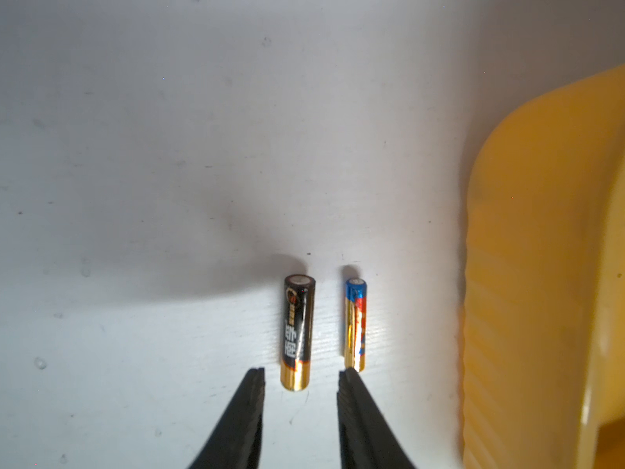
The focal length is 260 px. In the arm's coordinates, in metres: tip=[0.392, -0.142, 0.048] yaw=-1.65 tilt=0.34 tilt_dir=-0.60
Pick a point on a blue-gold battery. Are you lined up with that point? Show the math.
Blue-gold battery: at (355, 284)
Where the gripper would land: (295, 343)
Gap right in the picture ~ 0.028 m
Gap up in the picture ~ 0.022 m
Picture right, in the arm's axes = (cos(yaw), sin(yaw)) = (cos(-1.65), sin(-1.65)) = (-0.079, -0.997)
Picture up, in the arm's axes = (-sin(yaw), cos(yaw)) = (0.997, -0.079)
Move = gap right * picture right + gap up * picture up = 0.028 * (-0.079, -0.997) + 0.022 * (0.997, -0.079) = (0.020, -0.030) m
Goal = tip + move = (0.392, -0.142) + (0.020, -0.030) = (0.412, -0.172) m
Distance to move = sqrt(0.020**2 + (-0.030)**2) = 0.036 m
Lined up (within 0.02 m)? 0.036 >= 0.02, so no
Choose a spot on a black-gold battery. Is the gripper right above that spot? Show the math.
Black-gold battery: at (297, 284)
Where the gripper would land: (295, 343)
Gap right in the picture ~ 0.001 m
Gap up in the picture ~ 0.025 m
Picture right, in the arm's axes = (cos(yaw), sin(yaw)) = (cos(-1.65), sin(-1.65)) = (-0.079, -0.997)
Picture up, in the arm's axes = (-sin(yaw), cos(yaw)) = (0.997, -0.079)
Move = gap right * picture right + gap up * picture up = 0.001 * (-0.079, -0.997) + 0.025 * (0.997, -0.079) = (0.025, -0.003) m
Goal = tip + move = (0.392, -0.142) + (0.025, -0.003) = (0.417, -0.145) m
Distance to move = sqrt(0.025**2 + (-0.003)**2) = 0.025 m
Lined up (within 0.02 m)? 0.025 >= 0.02, so no
